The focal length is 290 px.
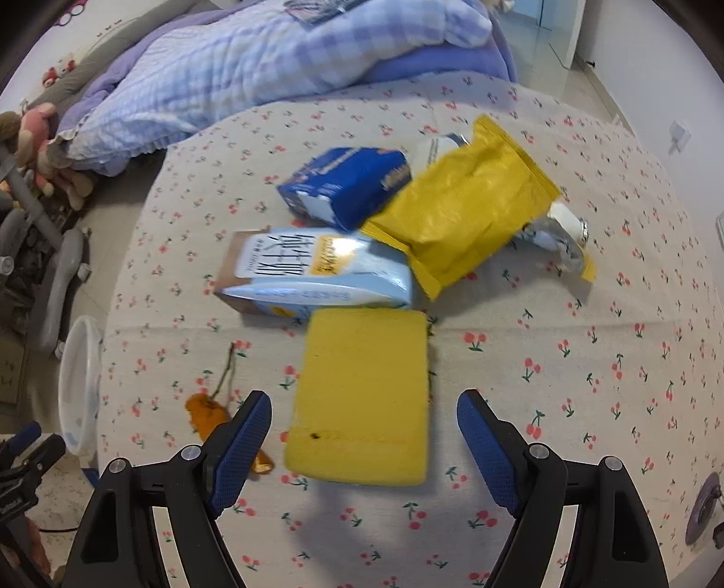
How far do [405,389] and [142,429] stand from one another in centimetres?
22.0

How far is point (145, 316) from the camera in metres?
0.211

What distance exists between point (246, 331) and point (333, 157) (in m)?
0.141

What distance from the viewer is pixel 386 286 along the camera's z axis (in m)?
0.148

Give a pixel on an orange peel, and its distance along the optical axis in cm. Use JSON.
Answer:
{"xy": [205, 412], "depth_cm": 14.9}

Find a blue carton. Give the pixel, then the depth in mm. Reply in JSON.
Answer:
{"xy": [345, 187], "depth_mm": 152}

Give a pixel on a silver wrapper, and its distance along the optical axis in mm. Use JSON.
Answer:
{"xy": [563, 234], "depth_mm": 144}

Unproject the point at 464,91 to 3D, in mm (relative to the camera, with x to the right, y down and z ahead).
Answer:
(119, -245, 263)

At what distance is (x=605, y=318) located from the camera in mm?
156

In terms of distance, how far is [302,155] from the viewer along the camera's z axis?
0.254m

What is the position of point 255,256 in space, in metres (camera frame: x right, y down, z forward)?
(-0.067, -0.024, 0.170)

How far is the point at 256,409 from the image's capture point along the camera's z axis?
94 mm

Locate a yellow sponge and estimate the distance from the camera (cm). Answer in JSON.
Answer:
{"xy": [363, 396], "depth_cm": 12.5}

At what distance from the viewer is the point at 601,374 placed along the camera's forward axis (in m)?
0.143

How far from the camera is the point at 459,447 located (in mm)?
141

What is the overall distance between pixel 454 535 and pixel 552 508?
0.116m

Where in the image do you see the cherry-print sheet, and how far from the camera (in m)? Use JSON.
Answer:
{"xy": [549, 364], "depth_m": 0.152}

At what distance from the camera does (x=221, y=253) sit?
22.1 centimetres

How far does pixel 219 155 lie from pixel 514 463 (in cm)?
37.6

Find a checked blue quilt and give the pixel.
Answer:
[252, 66]

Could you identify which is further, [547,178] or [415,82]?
[415,82]

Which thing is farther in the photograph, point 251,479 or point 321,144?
point 321,144

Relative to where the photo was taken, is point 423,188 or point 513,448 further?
point 423,188
